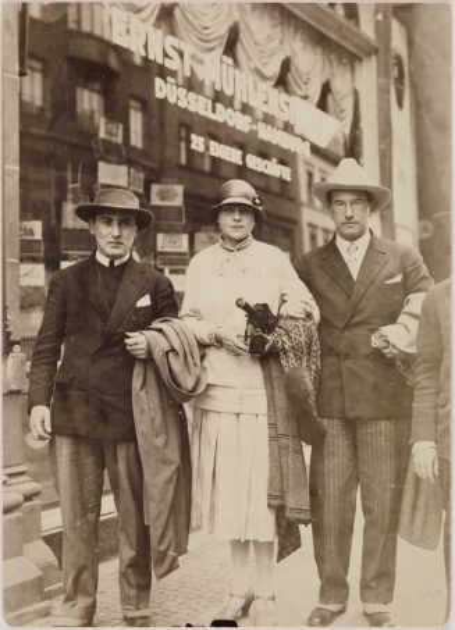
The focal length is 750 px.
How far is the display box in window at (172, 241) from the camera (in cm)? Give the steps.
Edges: (155, 242), (188, 243)
Physical size: about 17.7 cm
Size in the image = sqrt((188 - 155)^2 + (243 - 242)^2) = 33 px
Distance = focal length * physical size / size in the image = 750 * 17.7 / 33 = 402.3 cm
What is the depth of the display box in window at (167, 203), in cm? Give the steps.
Edges: (167, 183), (167, 223)
Physical size: about 21.6 cm
Size in the image = 223 - 183 = 40 px
Distance = focal length * physical size / size in the image = 750 * 21.6 / 40 = 405.0 cm
